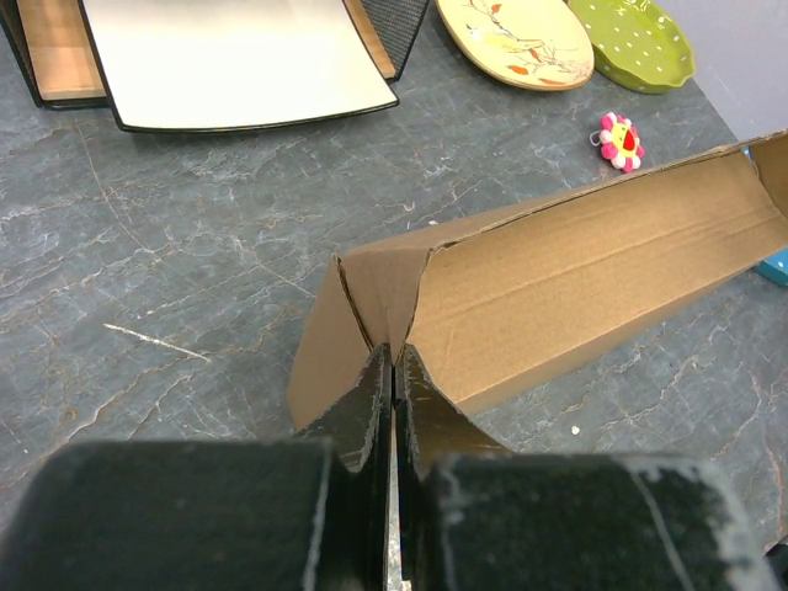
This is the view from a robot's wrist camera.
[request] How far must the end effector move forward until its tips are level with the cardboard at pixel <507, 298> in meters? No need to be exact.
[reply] ~0.04 metres.
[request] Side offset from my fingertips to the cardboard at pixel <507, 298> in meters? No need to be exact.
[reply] 0.04 metres right.
